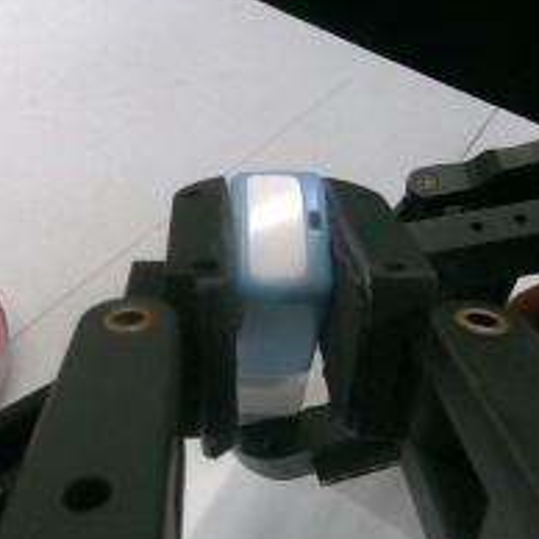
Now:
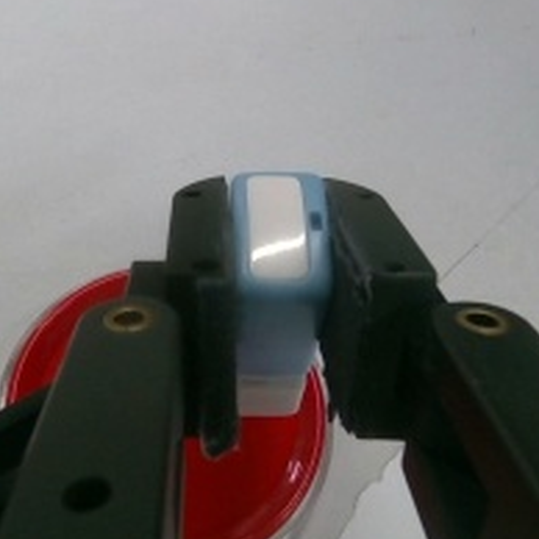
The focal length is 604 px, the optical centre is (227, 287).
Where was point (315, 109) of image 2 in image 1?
[36, 146]
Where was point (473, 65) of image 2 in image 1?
[177, 106]
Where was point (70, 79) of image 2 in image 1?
out of view
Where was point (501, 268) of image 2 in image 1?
hidden
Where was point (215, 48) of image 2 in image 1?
out of view
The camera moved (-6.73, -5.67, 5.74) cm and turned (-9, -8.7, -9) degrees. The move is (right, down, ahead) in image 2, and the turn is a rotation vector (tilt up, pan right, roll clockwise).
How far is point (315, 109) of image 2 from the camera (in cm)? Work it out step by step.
Same point in image 1: (36, 146)
Lens distortion: small
Corrected for the turn = (36, 146) rotated by (9, 8.7, 9) degrees = (157, 26)
Shift in x = 157 - 315 = -158 px
Pixels from centre = 157 - 227 = -70 px
Depth = (focal length × move right - pixels from centre × move ahead) / shift = (604 × (-6.73) - (-70) × 5.74) / (-158) = (-4064.92 - (-401.8)) / (-158) = -3663.12 / (-158) = 23.2 cm
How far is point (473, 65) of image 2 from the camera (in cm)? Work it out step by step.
Same point in image 1: (177, 106)
Lens distortion: small
Corrected for the turn = (177, 106) rotated by (9, 8.7, 9) degrees = (307, -3)
Shift in x = 307 - 473 = -166 px
Pixels from centre = 307 - 227 = 80 px
Depth = (focal length × move right - pixels from centre × move ahead) / shift = (604 × (-6.73) - 80 × 5.74) / (-166) = (-4064.92 - 459.2) / (-166) = -4524.12 / (-166) = 27.3 cm
